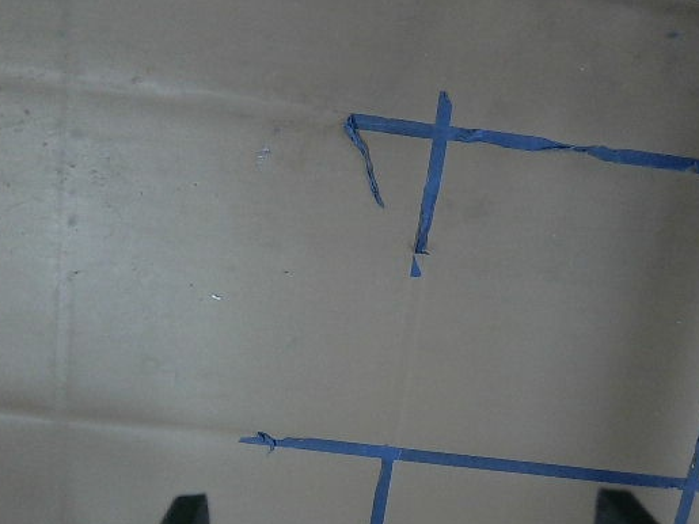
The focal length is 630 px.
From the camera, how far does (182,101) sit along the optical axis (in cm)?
42.4

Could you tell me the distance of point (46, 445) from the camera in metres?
0.471

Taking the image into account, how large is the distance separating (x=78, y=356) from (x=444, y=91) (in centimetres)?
32.0

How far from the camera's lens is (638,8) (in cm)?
41.7

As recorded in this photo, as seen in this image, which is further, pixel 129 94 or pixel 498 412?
pixel 498 412

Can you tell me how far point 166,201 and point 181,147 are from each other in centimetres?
3.9

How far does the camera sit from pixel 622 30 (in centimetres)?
42.0

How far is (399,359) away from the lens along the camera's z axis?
46.2 cm

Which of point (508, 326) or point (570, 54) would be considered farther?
point (508, 326)

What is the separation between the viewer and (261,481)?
1.573ft

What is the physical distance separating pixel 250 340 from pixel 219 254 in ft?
0.217

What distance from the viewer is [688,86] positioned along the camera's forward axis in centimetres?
42.8

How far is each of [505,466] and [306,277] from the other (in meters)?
0.213

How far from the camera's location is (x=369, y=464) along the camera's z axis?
1.569ft

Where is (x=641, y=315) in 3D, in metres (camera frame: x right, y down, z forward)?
(0.213, 0.039, 0.459)

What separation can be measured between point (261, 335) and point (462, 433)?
16.9 cm

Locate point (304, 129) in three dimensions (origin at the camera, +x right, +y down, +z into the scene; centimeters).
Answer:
(-3.0, -8.9, 42.9)

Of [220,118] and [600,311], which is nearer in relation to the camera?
[220,118]

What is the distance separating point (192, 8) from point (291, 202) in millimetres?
140

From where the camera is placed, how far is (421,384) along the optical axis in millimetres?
466

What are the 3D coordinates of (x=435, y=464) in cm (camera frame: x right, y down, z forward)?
(6.5, 15.5, 47.9)
